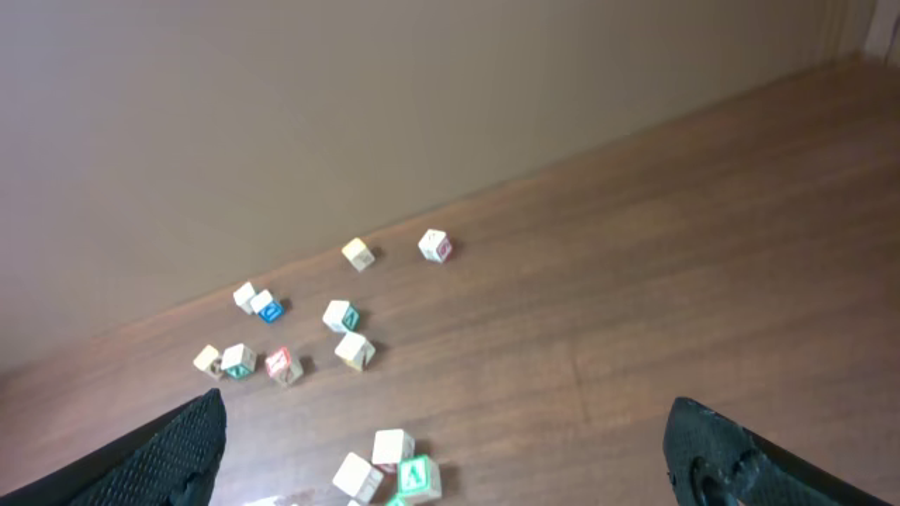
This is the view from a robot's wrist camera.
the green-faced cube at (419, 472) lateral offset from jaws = left 2.4 centimetres
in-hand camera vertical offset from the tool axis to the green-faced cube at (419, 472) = down 27.6 centimetres
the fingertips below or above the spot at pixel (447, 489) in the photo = above
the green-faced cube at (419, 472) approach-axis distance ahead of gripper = 21.5 centimetres
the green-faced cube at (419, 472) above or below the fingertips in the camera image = below
